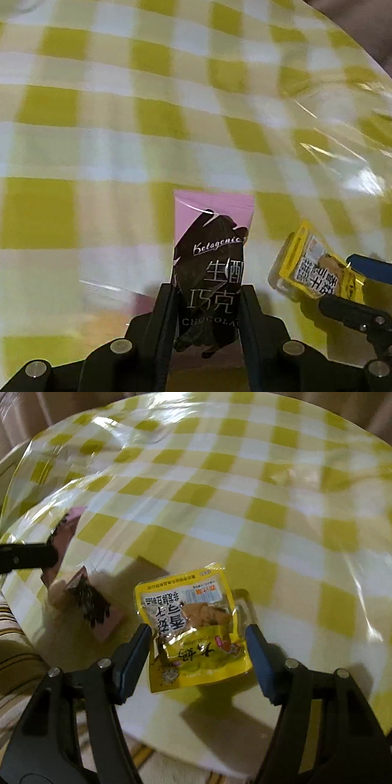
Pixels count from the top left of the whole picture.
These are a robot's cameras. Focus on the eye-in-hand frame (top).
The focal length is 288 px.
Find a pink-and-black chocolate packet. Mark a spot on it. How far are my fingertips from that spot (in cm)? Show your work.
Where the fingertips would meet: pixel (204, 291), depth ≈ 13.1 cm
Pink-and-black chocolate packet: pixel (210, 265), depth ≈ 11.6 cm
Forward = object depth - fingertip depth = 11.6 - 13.1 = -1.5 cm
Right of the fingertips ≈ 0.3 cm
Down from the fingertips ≈ -1.5 cm
Distance = sqrt(forward^2 + right^2 + down^2) = sqrt((-1.5)^2 + 0.3^2 + (-1.5)^2) = 2.1 cm
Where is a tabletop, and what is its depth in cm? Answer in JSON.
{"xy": [47, 107], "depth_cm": 21.9}
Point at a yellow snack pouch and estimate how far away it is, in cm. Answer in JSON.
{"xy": [313, 270], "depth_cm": 20.5}
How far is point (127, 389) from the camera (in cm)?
6.3
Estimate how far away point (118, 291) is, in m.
0.175
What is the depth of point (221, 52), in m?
0.377
